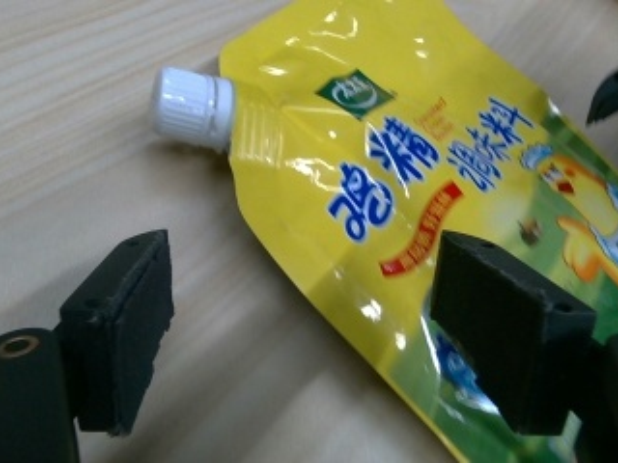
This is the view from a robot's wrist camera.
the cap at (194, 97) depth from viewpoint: 13 centimeters.
